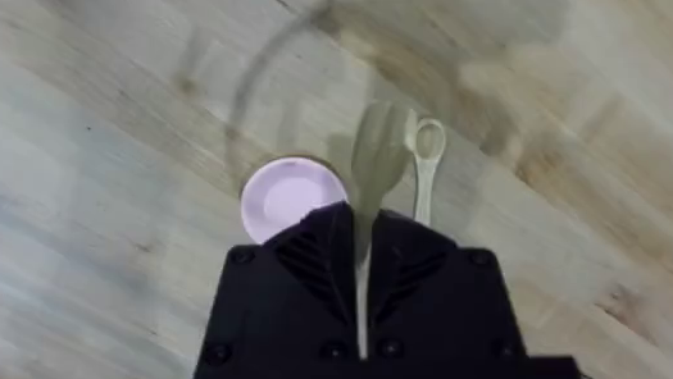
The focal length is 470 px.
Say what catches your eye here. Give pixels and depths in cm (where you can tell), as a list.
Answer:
- spoon (428,169): 34.7 cm
- pink plate (287,196): 35.0 cm
- pale wooden fork (378,151)

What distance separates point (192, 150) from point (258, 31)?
0.319 ft

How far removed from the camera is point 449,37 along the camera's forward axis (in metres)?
0.318

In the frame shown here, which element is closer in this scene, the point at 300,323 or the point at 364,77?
the point at 300,323

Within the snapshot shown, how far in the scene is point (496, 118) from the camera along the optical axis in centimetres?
33.8

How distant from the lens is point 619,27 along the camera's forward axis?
317 mm

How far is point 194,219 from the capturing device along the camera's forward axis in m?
0.361

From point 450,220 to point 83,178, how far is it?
0.276 metres

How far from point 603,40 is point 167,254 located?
35.7 cm

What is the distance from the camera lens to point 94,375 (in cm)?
40.4

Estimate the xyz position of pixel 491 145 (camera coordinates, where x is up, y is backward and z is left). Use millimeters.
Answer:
(33, -345, -116)

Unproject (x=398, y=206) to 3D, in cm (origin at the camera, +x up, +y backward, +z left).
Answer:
(-1.3, -35.9, -4.7)

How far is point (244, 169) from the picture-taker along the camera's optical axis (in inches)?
13.73

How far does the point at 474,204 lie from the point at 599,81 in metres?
0.125

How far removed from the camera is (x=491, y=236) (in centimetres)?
36.9

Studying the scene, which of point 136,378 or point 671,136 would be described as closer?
point 671,136

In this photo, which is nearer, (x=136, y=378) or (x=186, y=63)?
(x=186, y=63)

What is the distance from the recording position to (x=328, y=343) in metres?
0.115
